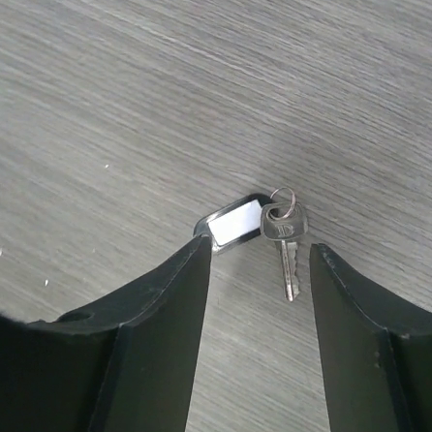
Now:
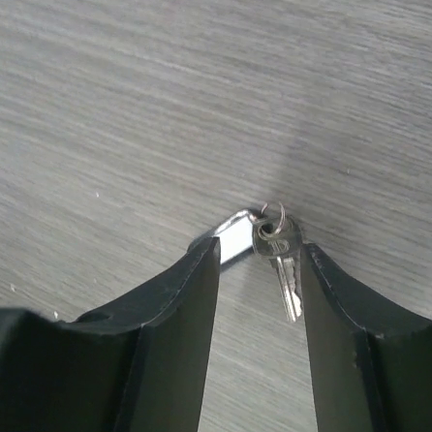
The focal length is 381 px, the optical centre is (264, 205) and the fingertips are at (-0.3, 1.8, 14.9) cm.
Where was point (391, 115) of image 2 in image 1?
[397, 123]
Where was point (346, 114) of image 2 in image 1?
[356, 116]
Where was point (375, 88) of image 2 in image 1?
[384, 97]
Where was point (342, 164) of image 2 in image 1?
[349, 160]
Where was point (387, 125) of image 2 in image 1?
[393, 131]
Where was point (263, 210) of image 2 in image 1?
[272, 196]
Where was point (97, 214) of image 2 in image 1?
[103, 185]
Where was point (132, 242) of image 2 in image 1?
[138, 215]
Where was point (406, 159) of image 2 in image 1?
[406, 162]
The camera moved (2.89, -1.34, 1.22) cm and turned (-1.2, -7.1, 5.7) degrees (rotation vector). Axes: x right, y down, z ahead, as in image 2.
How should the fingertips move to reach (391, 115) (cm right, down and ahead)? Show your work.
Match in image 1: (397, 123)
Lens distortion: small
With the camera's turn undone = (397, 123) rotated by (1.2, 7.1, -5.7) degrees = (443, 94)
Shift in x = 443 - 391 = 52 px
Pixels from centre = 443 - 264 = 179 px
Depth = (focal length * move right - pixels from centre * move ahead) / shift = (381 * 2.89 - 179 * 1.22) / 52 = (1101.09 - 218.38) / 52 = 882.71 / 52 = 17.0 cm
Right of the camera = (x - centre x) * depth / focal length = (391 - 264) * 17.0 / 381 = 5.7 cm
Down from the camera = (y - centre y) * depth / focal length = (115 - 205) * 17.0 / 381 = -4.0 cm
Offset = (right, down, depth) - fingertips = (5.7, -4.0, 17.0) - (-0.3, 1.8, 14.9) = (6.0, -5.8, 2.1) cm
Is that point where the fingertips would close? no
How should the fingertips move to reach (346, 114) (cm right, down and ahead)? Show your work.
Match in image 1: (356, 116)
Lens distortion: small
With the camera's turn undone = (356, 116) rotated by (1.2, 7.1, -5.7) degrees = (398, 93)
Shift in x = 398 - 346 = 52 px
Pixels from centre = 398 - 264 = 134 px
Depth = (focal length * move right - pixels from centre * move ahead) / shift = (381 * 2.89 - 134 * 1.22) / 52 = (1101.09 - 163.48) / 52 = 937.61 / 52 = 18.0 cm
Right of the camera = (x - centre x) * depth / focal length = (346 - 264) * 18.0 / 381 = 3.9 cm
Down from the camera = (y - centre y) * depth / focal length = (114 - 205) * 18.0 / 381 = -4.3 cm
Offset = (right, down, depth) - fingertips = (3.9, -4.3, 18.0) - (-0.3, 1.8, 14.9) = (4.2, -6.1, 3.1) cm
Is that point where the fingertips would close? no
